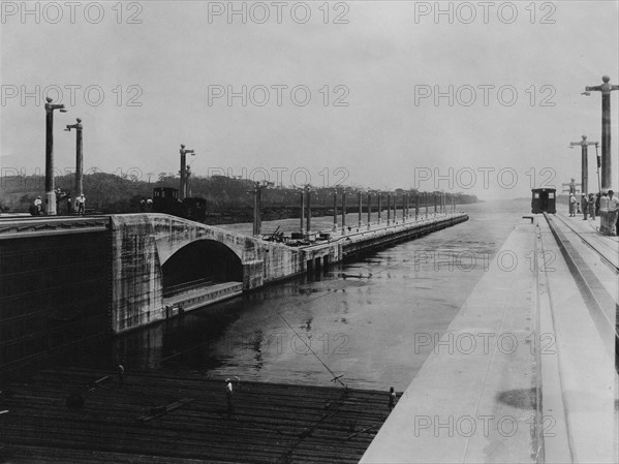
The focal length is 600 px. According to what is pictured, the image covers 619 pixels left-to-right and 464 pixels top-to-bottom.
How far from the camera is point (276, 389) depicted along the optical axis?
19311mm

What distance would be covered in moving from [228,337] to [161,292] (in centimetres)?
458

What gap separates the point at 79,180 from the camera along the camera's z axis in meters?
34.7

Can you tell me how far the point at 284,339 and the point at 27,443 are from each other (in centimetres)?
1500

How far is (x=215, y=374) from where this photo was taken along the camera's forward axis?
22825mm

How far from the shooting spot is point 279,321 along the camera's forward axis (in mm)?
33123

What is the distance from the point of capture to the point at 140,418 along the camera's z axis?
1662cm

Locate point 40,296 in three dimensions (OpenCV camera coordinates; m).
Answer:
(-10.42, 2.49, 23.24)

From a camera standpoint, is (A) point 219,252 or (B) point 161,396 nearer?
(B) point 161,396

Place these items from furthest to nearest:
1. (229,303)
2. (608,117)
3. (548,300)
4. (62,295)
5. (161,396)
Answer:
(229,303) → (608,117) → (62,295) → (161,396) → (548,300)

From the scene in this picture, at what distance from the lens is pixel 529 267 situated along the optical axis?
71.6 feet

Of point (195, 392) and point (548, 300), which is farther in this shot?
point (195, 392)

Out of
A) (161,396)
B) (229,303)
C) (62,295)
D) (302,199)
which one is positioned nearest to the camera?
(161,396)

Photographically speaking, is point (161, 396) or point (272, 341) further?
point (272, 341)

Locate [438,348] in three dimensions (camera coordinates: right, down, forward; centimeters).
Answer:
(248, 225, 1153)

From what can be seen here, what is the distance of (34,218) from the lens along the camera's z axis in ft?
79.2

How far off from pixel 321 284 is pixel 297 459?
32716 millimetres

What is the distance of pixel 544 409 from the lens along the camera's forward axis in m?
8.06

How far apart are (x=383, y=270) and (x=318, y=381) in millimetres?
35274

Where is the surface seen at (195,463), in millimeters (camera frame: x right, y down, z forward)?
(-2592, 5279, 13669)

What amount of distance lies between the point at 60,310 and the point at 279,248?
2351cm

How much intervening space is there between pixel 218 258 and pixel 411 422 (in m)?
32.8

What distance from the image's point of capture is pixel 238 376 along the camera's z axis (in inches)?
876
